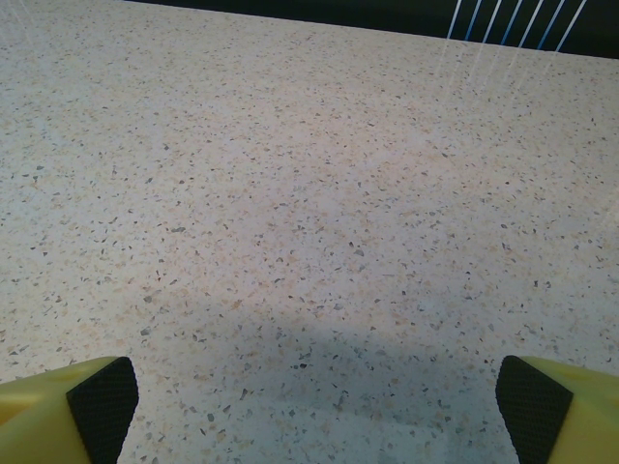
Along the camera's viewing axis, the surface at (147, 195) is 9 inches out.
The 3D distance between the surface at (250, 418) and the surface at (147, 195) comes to 6 inches.
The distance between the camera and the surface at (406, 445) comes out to 6 inches.
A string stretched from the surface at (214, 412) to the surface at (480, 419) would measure 4 inches.
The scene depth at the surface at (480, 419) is 6 inches.
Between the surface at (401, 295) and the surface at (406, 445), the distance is 3 inches.
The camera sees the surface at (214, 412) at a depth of 6 inches.
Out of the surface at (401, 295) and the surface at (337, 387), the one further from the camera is the surface at (401, 295).
